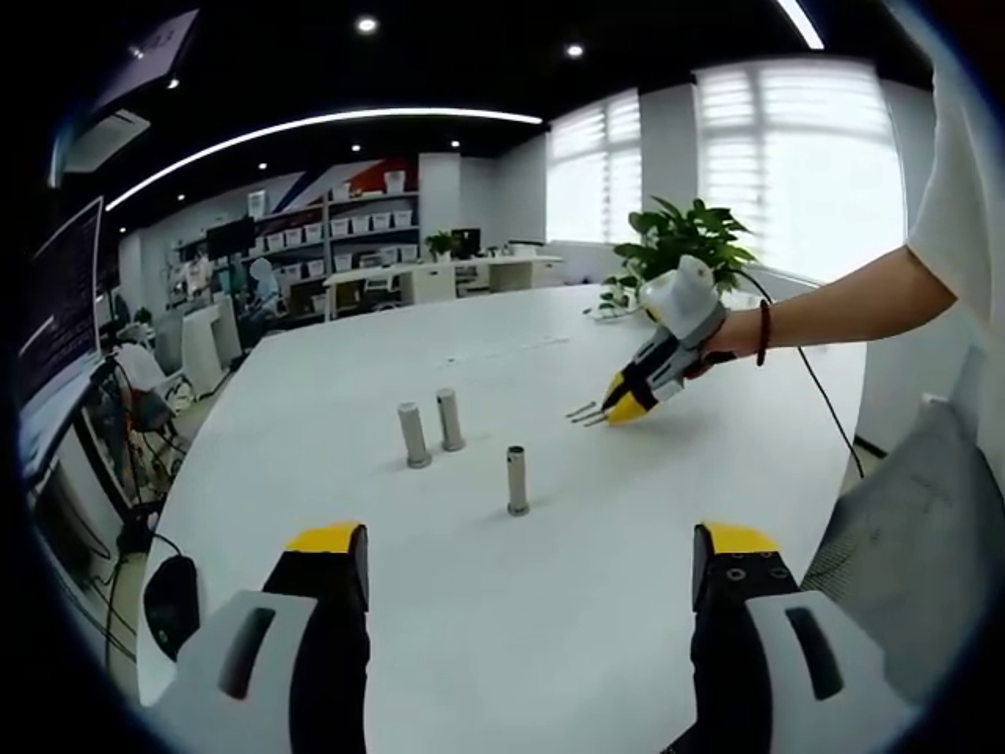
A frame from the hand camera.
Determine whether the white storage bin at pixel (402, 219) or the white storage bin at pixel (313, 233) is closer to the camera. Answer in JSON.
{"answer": "white storage bin at pixel (313, 233)"}
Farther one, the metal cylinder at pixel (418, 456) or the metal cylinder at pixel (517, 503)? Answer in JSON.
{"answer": "metal cylinder at pixel (418, 456)"}
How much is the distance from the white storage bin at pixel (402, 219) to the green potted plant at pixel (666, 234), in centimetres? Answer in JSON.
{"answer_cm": 485.1}
